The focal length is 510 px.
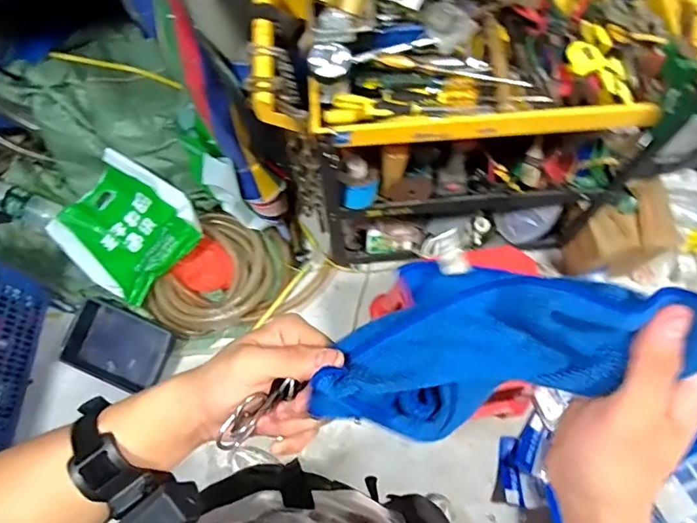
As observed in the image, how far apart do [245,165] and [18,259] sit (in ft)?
2.673

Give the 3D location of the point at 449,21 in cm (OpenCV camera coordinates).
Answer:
(19.3, -45.9, 97.0)

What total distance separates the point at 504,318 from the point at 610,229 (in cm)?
135.4

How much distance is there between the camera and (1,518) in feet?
1.074

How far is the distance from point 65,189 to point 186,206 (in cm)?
45.6

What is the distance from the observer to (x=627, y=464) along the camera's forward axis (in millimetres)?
250

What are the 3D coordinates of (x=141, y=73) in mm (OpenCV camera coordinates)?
(-630, -572, 1539)

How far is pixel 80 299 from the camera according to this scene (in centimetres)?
156.4

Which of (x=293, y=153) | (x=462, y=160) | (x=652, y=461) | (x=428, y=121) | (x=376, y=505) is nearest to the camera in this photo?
(x=652, y=461)

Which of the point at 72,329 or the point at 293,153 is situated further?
the point at 72,329

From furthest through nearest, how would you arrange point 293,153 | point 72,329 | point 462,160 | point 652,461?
point 72,329, point 462,160, point 293,153, point 652,461

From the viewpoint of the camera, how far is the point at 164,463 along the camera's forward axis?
36.3 centimetres

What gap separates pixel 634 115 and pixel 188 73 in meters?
0.928

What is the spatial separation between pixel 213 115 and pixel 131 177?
1.575 ft

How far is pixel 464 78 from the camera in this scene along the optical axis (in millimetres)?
987

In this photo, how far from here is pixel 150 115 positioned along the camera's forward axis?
1.602 metres

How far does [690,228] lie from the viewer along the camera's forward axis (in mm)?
1624

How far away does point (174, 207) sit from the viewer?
1542mm

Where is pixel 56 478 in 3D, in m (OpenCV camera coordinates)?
(-0.196, 0.146, 0.339)

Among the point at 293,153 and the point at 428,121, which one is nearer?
the point at 428,121

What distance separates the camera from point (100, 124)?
1.594 m

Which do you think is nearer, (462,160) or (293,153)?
(293,153)

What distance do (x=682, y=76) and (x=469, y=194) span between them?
0.486m
